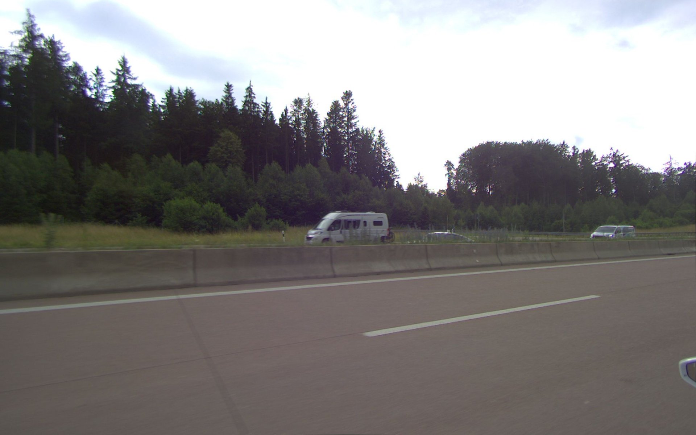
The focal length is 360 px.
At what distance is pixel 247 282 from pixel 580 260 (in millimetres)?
13223

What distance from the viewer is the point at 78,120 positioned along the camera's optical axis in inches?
2595

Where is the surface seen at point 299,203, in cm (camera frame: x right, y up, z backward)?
(-836, 261, -5857)

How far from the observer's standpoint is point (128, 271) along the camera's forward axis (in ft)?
24.2

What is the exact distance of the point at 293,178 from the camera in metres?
64.7

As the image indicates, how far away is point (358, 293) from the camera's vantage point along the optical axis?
23.5 ft

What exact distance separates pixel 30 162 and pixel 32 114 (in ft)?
53.6

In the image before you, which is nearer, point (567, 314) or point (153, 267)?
point (567, 314)

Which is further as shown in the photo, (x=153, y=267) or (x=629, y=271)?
(x=629, y=271)

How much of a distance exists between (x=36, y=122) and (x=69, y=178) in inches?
511

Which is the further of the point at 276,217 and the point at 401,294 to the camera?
the point at 276,217

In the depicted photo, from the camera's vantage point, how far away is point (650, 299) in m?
7.18

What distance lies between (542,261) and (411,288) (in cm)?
844

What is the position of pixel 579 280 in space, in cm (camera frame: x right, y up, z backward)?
(600, -152, -937)

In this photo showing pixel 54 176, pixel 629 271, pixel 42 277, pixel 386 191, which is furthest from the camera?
pixel 386 191

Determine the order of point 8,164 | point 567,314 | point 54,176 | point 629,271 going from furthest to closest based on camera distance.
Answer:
point 54,176, point 8,164, point 629,271, point 567,314

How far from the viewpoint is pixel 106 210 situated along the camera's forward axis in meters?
46.9

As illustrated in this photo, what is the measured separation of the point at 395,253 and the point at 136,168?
62.3m

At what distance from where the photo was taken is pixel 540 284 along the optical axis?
8.82 metres

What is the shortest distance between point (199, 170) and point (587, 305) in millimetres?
60376

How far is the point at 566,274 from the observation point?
411 inches

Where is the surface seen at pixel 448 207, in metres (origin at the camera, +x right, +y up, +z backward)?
(21.12, 2.58, -76.75)

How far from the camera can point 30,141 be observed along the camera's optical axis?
5542cm
